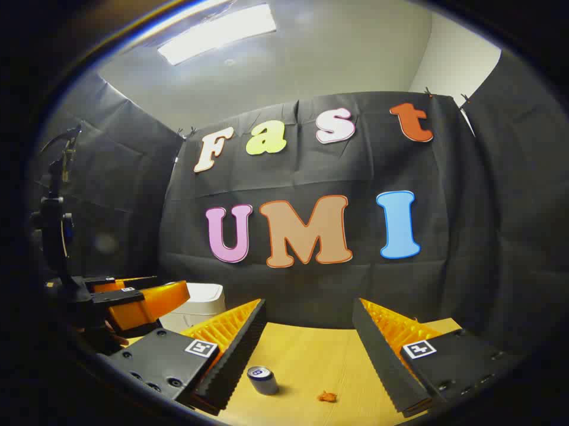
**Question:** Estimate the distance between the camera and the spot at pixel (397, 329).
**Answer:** It's roughly 0.075 meters from the lens.

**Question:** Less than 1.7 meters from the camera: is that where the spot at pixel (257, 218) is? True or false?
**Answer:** true

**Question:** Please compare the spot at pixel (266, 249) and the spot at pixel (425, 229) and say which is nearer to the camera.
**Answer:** Closer: the spot at pixel (425, 229)

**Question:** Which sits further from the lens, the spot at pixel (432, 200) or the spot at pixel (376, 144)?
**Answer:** The spot at pixel (376, 144) lies farther out.

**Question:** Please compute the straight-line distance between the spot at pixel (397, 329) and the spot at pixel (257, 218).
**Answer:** Around 0.695 meters.

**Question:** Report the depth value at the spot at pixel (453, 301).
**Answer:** I'd estimate 0.429 meters.

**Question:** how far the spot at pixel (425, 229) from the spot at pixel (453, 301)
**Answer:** 0.338 meters or so.

